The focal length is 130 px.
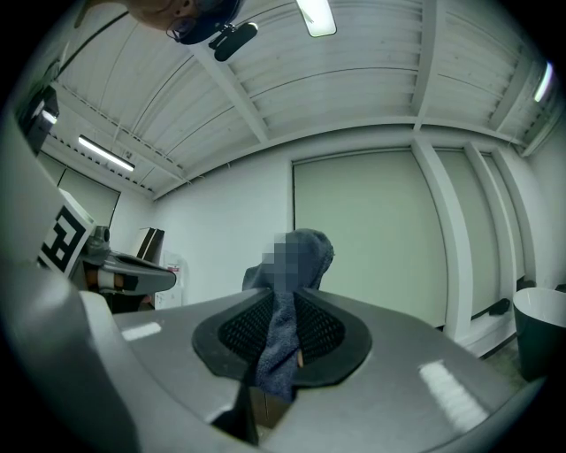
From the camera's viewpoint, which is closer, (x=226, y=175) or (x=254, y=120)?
(x=254, y=120)

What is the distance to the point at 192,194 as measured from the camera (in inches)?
80.76

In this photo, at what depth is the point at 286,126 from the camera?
1.363 metres

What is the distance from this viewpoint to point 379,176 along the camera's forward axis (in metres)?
1.176

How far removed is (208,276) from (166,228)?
172.4 centimetres

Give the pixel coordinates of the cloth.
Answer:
(281, 341)

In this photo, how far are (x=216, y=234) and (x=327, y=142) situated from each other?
1.707 metres

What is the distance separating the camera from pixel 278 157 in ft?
4.999

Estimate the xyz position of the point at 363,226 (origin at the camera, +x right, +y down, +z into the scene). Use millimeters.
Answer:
(723, 40, 1129)

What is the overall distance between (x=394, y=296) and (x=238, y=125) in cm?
242.2

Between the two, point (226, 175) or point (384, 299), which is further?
point (226, 175)

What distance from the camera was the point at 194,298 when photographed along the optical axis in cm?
138.0

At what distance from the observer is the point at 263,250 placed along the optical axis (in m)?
1.229

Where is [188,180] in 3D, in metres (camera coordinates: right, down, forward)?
(-1.818, -0.780, 2.094)

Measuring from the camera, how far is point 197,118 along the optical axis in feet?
3.894

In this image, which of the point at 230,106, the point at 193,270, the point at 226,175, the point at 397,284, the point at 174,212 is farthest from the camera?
the point at 174,212

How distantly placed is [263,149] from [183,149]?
1.350 metres

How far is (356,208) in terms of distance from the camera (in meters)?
1.196
